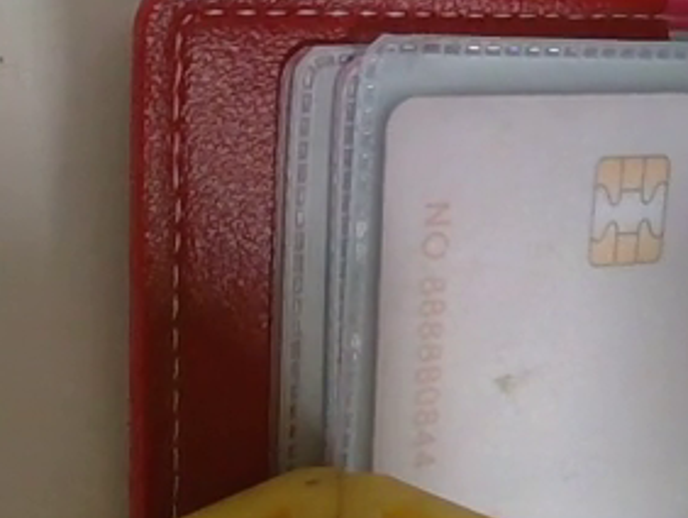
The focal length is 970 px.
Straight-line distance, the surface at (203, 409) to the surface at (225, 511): 0.011 m.
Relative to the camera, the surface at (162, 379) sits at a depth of 0.089 m.
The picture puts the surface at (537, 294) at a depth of 0.097 m.
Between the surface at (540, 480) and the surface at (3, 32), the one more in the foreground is the surface at (3, 32).
